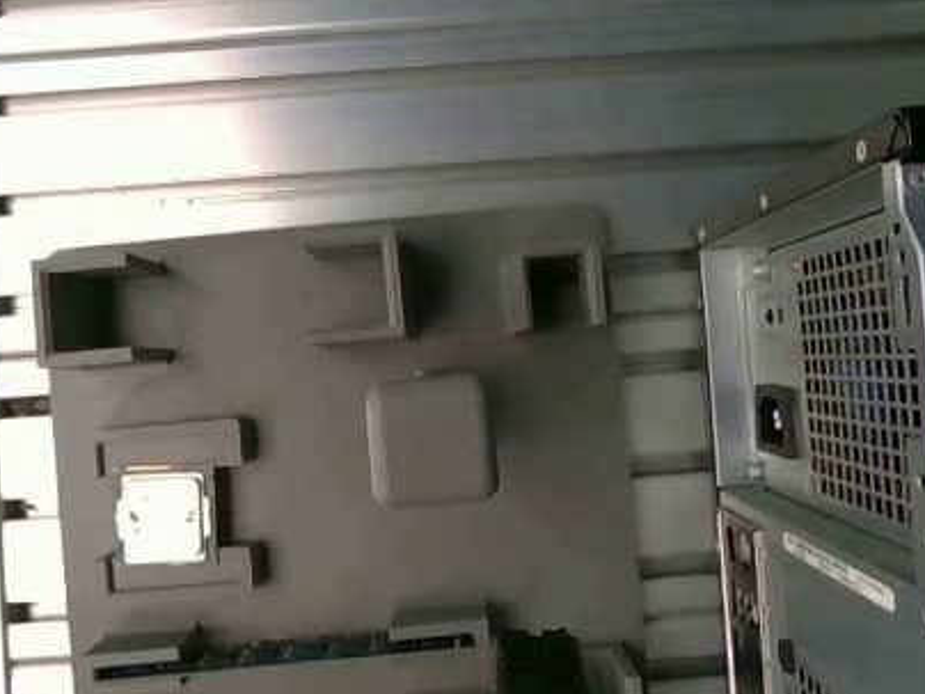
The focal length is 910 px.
Is the cpu more than 1.6 centimetres wide? Return a boolean. true
To place the cpu at the horizontal centre of the image, should we move it left or right? right
Picture the camera frozen in place: which way must the grey fixture plate at pixel (285, 450) move to reach the horizontal centre of the image? right
